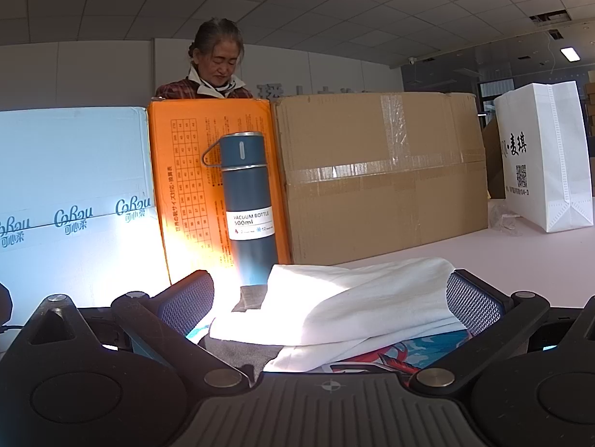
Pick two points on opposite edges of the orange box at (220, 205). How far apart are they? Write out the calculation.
Actual size ≈ 27.4 cm
Endpoints: (207, 99), (230, 281)
Size in pixels = √((230 − 207)² + (281 − 99)²) = 183 px
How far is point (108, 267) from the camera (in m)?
0.388
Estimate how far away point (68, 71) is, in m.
3.001
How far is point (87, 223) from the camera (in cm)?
37.2
